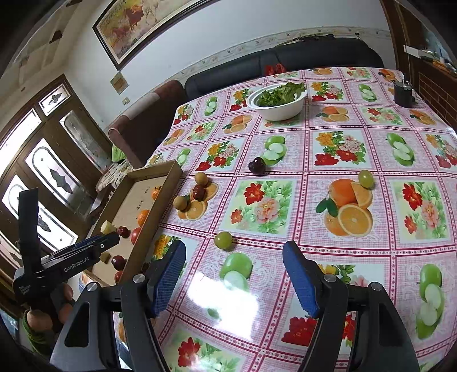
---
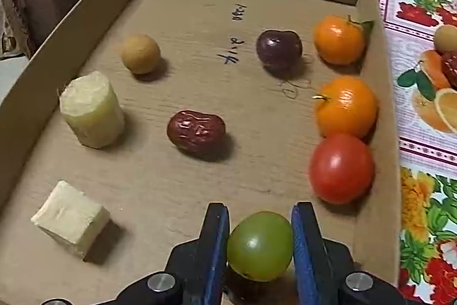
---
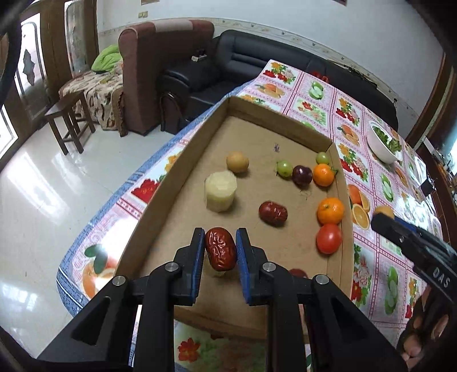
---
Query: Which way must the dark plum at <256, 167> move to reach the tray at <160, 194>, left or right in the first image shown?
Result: Left.
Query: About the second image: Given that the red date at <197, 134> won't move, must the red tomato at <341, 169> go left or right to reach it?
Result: Left.
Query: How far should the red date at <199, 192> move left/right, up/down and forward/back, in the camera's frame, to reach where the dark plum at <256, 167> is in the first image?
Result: Right: 0.097m, up: 0.041m, back: 0.028m.
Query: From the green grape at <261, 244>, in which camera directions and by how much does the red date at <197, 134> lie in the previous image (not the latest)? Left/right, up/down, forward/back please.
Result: Left: 0.032m, up: 0.033m, forward: 0.069m.
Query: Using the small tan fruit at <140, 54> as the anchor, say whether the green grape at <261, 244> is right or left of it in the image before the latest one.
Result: Right.
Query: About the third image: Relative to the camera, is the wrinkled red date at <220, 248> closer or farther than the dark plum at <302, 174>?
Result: Closer.
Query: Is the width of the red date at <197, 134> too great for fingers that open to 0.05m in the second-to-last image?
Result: No.
